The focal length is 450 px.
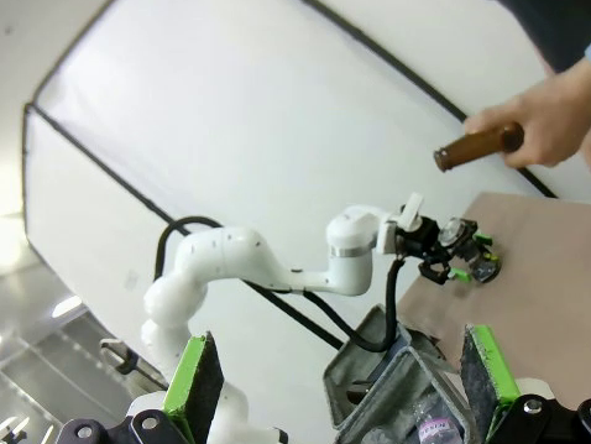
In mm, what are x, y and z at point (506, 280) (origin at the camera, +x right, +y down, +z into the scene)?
(367, 104, 720)

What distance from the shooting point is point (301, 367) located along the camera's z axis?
1.577m

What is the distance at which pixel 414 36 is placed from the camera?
143.3cm

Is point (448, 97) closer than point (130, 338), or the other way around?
point (448, 97)

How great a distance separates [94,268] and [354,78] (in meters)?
1.276

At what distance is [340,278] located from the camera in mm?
938

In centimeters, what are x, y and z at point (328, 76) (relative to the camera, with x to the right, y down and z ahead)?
(10.8, -50.0, 147.9)

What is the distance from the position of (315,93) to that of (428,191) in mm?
514

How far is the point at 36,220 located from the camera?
1750 mm

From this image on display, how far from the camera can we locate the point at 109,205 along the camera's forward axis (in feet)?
5.050

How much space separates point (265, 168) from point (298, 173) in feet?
0.370

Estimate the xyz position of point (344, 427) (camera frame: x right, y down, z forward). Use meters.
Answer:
(0.077, 0.342, 0.690)

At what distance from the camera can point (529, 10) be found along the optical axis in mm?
448

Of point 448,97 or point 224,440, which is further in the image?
point 448,97

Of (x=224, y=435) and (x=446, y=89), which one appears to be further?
(x=446, y=89)

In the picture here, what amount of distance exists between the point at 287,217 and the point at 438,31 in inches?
32.40

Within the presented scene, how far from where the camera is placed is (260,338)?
1.568 metres

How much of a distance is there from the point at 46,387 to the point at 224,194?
9.401 feet

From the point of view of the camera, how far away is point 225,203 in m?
1.493

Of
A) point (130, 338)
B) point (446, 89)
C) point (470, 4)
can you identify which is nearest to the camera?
point (470, 4)

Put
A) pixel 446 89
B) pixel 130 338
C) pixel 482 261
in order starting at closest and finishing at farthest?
pixel 482 261 → pixel 446 89 → pixel 130 338

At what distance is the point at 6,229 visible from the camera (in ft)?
7.674

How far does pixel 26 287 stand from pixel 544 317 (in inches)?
135.69
